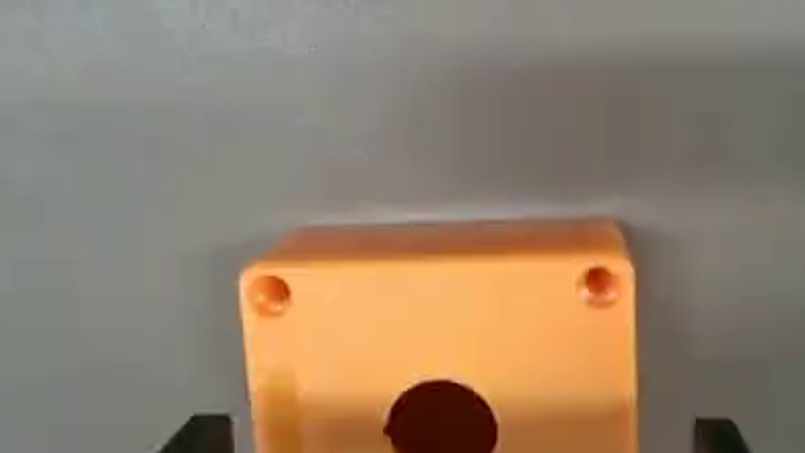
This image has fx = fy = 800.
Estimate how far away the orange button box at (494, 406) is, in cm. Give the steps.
True size: about 7.5 cm
Edge pixels: (253, 410), (634, 404)
Size in pixels = sqrt((634 - 253)^2 + (410 - 404)^2) = 381 px
Distance = focal length * true size / size in pixels = 800 * 7.5 / 381 = 15.7 cm
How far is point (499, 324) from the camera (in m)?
0.15
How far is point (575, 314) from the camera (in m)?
0.15
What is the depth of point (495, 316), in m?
0.15
